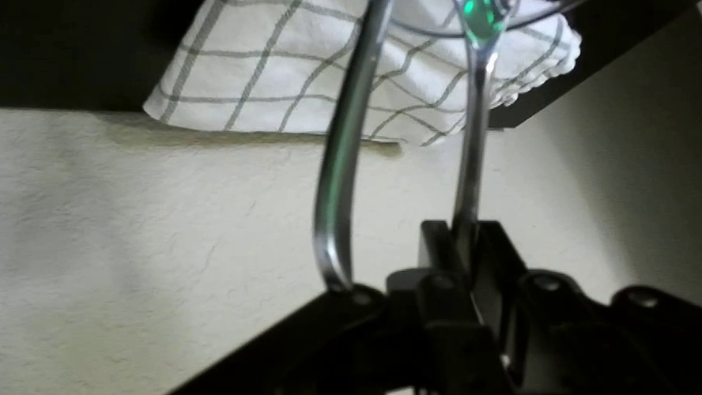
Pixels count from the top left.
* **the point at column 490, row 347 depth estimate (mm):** 98
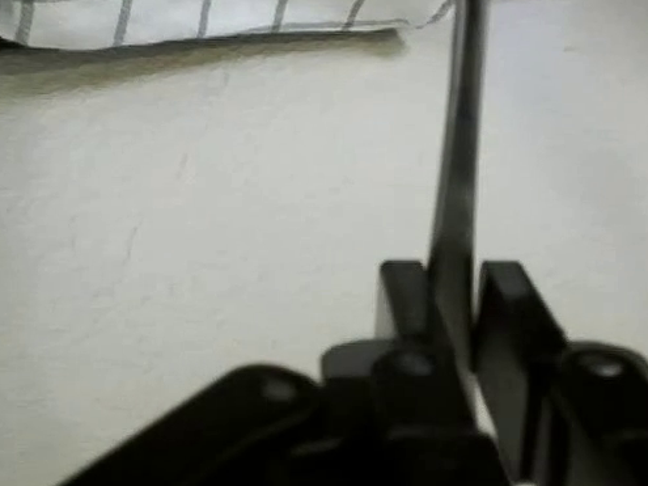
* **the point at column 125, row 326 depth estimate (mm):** 371
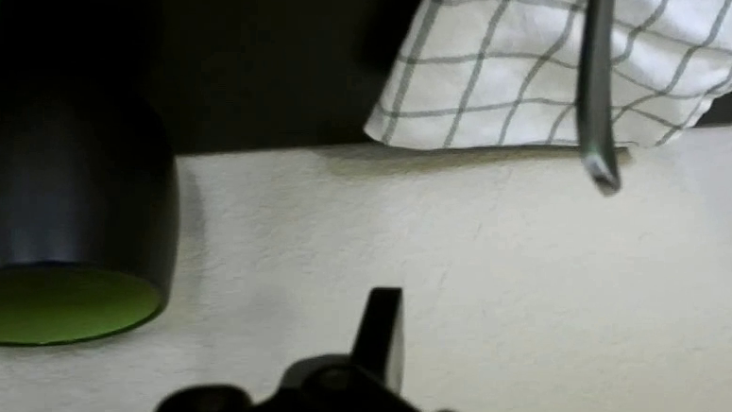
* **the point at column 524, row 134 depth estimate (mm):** 417
